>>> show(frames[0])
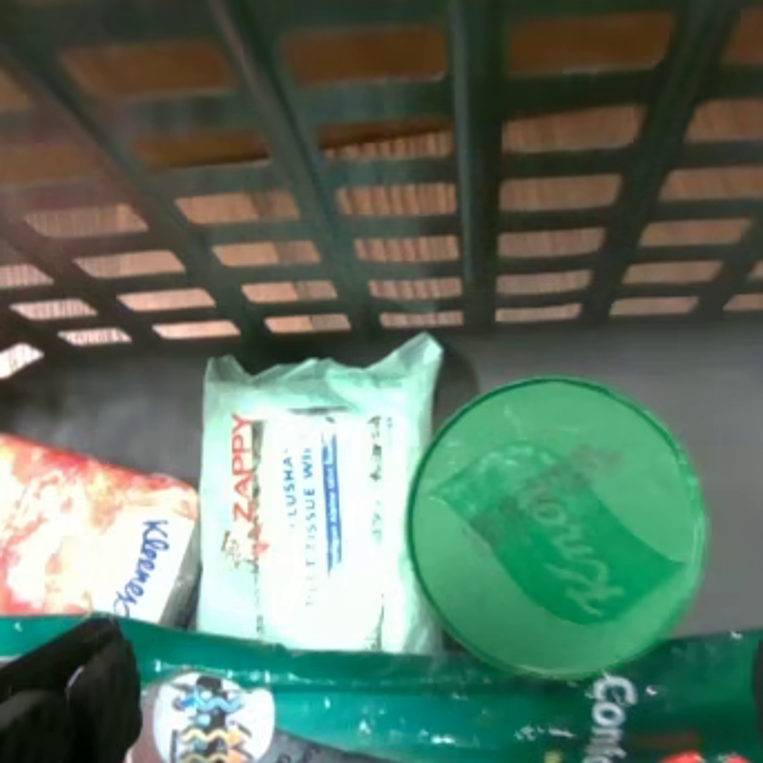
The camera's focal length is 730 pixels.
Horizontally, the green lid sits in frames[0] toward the right.
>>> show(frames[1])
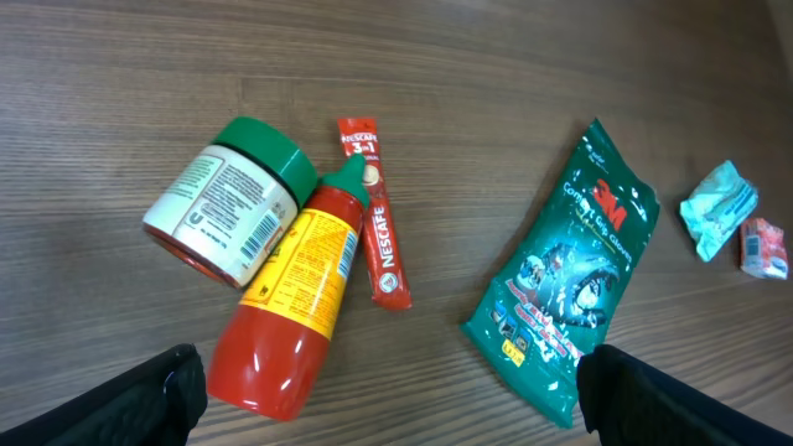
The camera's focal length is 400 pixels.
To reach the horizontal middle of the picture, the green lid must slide right.
